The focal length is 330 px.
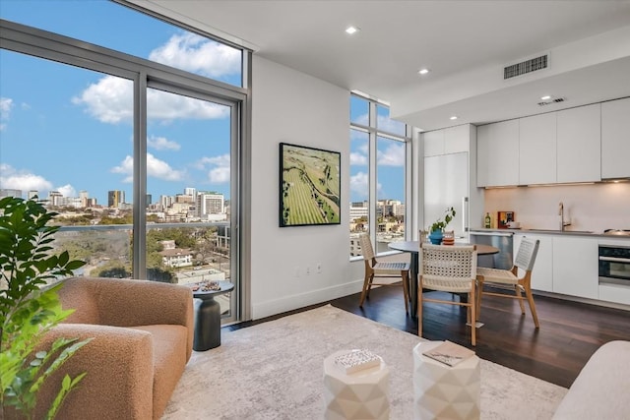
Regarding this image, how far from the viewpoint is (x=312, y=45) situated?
3.45 meters

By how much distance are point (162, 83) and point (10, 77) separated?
3.58ft

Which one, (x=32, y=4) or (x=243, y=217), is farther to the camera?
(x=243, y=217)

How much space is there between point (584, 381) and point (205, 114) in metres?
3.51

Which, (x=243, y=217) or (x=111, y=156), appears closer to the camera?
(x=111, y=156)

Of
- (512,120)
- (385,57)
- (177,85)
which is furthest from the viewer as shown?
(512,120)

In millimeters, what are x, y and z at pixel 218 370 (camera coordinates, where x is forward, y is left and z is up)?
(2445, 729, -1207)

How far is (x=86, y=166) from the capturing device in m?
2.68

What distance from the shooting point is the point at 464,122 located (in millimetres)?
5242

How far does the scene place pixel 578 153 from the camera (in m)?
4.43

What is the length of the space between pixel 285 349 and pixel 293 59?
10.2 feet

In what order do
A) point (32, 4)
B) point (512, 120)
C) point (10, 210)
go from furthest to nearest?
point (512, 120), point (32, 4), point (10, 210)

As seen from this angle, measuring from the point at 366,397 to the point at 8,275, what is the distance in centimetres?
267

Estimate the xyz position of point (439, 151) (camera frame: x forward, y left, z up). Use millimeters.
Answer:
(5680, -2176, 1015)

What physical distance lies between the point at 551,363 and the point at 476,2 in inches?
118

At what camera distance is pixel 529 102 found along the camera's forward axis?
13.9ft

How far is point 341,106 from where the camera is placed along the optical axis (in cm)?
462

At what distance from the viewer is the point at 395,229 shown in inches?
227

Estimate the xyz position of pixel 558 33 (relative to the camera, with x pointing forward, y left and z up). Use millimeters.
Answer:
(3129, -2345, 1696)

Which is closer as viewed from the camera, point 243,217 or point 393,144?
point 243,217

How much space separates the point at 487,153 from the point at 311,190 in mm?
3169

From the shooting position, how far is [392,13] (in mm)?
2875

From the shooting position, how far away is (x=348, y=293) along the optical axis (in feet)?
15.3
